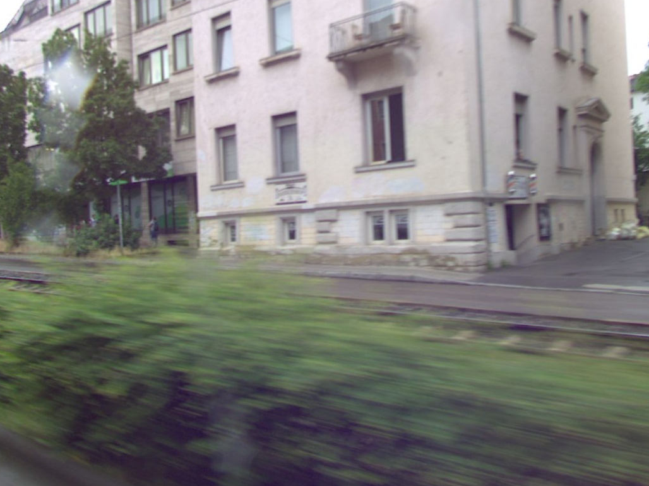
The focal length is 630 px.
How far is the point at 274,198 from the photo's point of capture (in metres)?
22.7

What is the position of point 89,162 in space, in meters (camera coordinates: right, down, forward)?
(-10.00, -3.35, 26.41)

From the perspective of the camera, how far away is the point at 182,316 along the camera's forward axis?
10.8 meters

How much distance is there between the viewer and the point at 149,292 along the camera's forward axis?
1502 cm

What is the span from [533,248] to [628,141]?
13.4 metres

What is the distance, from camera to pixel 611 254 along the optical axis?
22.7m

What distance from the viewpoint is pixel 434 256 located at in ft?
60.6

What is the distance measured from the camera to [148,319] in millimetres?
11285

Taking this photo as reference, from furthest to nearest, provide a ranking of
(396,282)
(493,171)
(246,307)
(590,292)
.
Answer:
(493,171)
(396,282)
(590,292)
(246,307)

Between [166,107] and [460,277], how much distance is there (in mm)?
20014

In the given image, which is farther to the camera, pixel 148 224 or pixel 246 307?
pixel 148 224

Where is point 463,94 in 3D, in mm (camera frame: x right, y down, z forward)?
(3955, -4105, 17883)

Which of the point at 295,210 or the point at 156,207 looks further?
the point at 156,207

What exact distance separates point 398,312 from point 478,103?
9.62 m

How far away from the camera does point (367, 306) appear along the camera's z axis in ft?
37.2

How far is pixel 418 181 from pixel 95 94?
53.4 feet

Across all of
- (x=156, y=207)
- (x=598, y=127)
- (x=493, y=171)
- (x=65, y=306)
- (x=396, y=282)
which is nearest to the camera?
(x=65, y=306)

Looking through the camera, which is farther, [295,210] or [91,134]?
[91,134]

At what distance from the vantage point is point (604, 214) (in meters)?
27.1

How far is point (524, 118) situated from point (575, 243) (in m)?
5.58

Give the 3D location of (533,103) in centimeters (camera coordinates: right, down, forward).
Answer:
(714, -466, 2159)

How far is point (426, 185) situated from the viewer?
1874 cm

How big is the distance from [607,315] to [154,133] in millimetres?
21894
